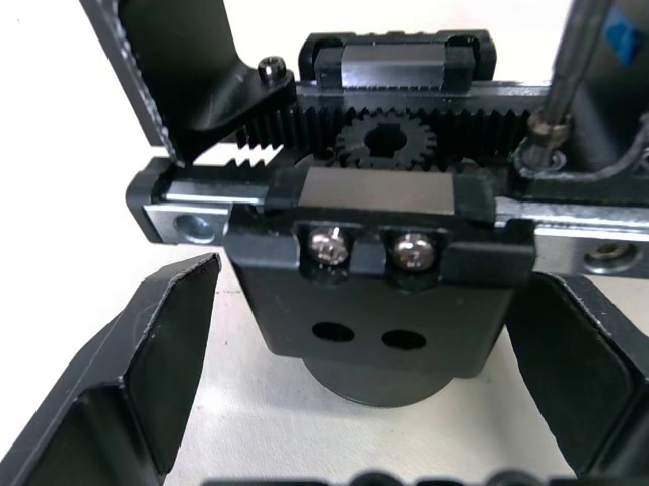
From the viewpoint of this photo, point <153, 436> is 2.5 in away.
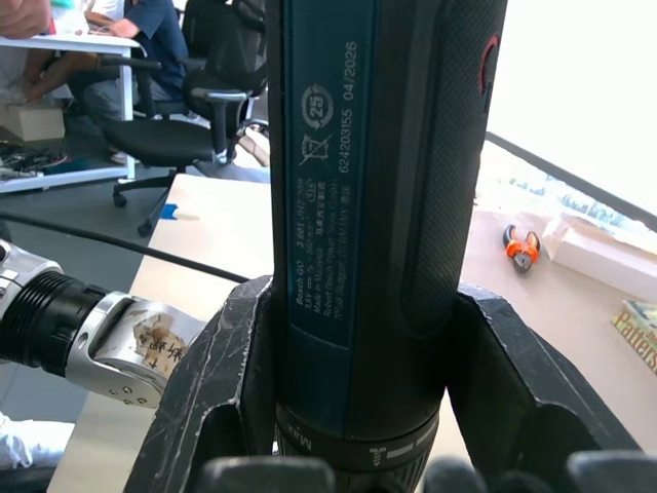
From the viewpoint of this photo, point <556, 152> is 42.2 in away.
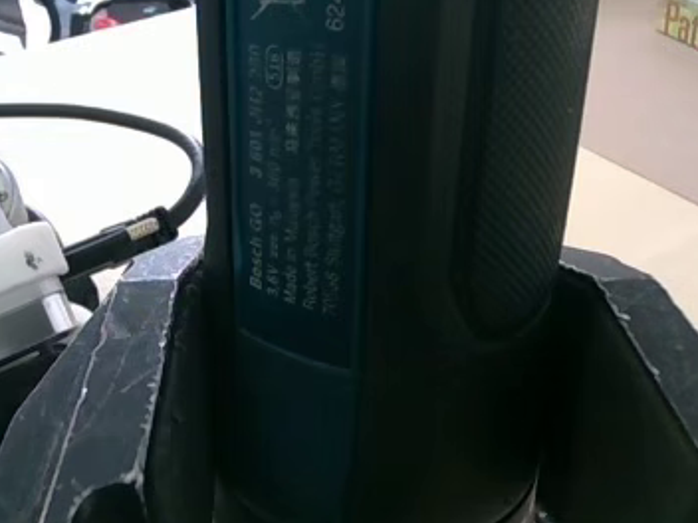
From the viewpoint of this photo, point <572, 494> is 3.2 in away.
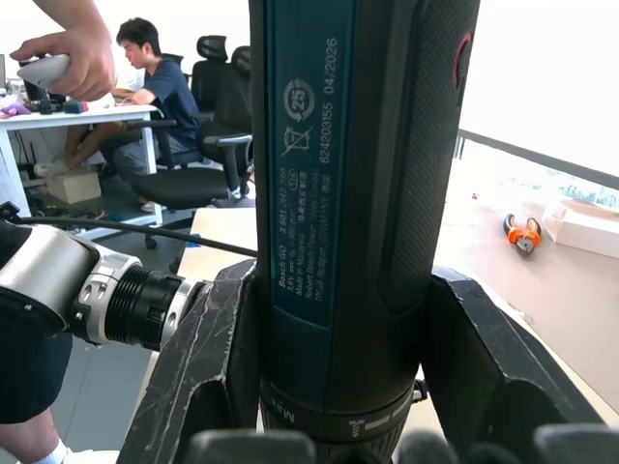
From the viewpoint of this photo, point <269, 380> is 3.2 in away.
